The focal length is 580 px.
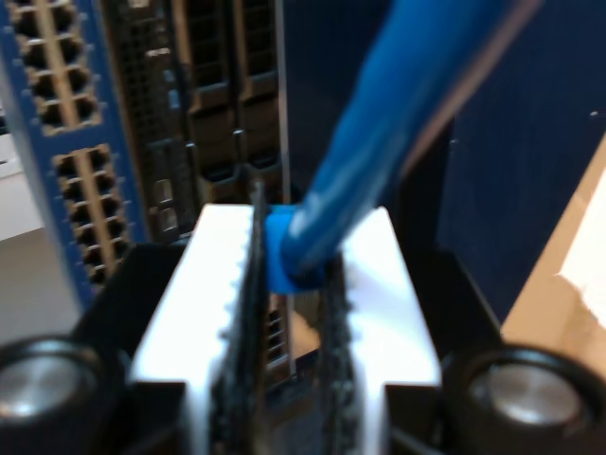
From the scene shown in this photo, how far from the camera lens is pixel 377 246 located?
0.310ft

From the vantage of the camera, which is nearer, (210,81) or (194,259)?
(194,259)

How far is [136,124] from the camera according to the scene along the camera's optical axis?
0.924 ft

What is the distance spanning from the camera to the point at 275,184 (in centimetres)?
33.4

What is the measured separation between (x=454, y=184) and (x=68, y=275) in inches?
11.08

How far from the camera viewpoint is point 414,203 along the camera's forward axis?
1.411ft

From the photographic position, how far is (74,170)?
11.11 inches

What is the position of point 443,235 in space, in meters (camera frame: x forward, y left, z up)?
(0.462, -0.107, -0.008)

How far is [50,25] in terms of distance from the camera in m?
0.248

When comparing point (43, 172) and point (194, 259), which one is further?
point (43, 172)

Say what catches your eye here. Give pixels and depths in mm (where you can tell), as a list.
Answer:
- bright-blue cable [379, 153]
- blue network switch [66, 142]: 274 mm

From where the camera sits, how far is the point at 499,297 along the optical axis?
1.435ft

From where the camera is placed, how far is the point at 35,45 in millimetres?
249

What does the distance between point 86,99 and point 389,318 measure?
23.4 cm

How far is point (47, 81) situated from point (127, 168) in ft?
0.179

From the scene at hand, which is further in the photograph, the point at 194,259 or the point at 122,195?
the point at 122,195

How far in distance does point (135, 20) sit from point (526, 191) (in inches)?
10.43

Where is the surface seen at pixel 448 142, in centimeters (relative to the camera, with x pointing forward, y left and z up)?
(41.8, -10.0, 6.0)
